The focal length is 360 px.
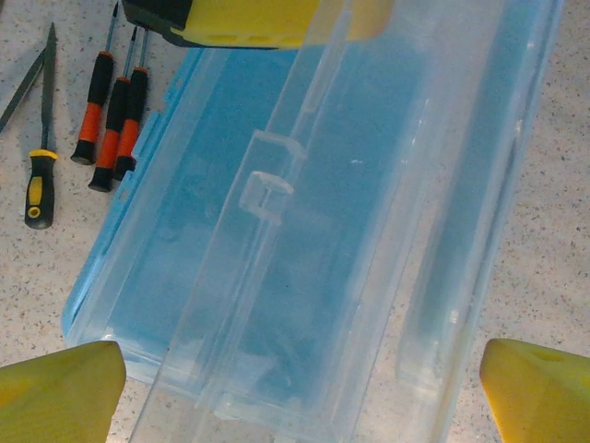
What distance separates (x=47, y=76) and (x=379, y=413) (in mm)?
381

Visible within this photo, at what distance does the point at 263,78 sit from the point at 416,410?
0.980 feet

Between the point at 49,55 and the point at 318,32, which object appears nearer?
the point at 318,32

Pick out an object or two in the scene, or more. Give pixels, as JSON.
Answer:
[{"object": "clear lid", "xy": [369, 185]}]

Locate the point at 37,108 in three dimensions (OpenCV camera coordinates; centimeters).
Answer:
(-21.1, -9.5, 29.0)

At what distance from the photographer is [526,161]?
327mm

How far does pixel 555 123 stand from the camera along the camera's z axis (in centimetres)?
33.7

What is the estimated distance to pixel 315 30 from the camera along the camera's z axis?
0.109 m

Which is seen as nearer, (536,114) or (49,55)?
(49,55)

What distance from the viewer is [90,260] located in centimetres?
21.1

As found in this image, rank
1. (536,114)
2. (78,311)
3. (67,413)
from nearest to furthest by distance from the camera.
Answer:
(67,413), (78,311), (536,114)

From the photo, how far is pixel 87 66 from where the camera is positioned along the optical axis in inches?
11.80

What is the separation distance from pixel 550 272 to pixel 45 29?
1.578 ft

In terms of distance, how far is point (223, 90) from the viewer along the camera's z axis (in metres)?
0.302

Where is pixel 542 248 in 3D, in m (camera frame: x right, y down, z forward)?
(0.217, 0.021, 0.315)

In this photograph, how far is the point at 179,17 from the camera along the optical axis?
0.097 meters

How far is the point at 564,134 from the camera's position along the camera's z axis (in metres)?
0.336

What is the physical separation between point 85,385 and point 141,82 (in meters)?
0.274
